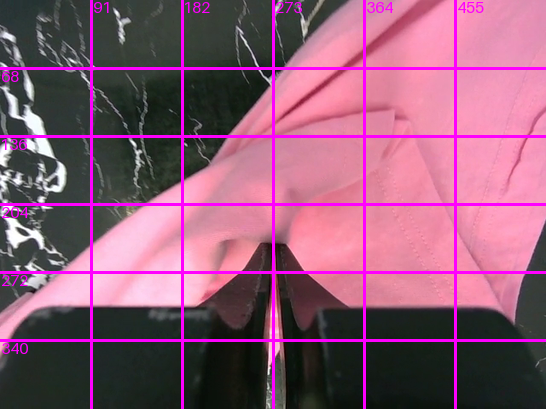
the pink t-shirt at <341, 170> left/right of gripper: right
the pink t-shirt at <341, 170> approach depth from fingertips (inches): 1.2
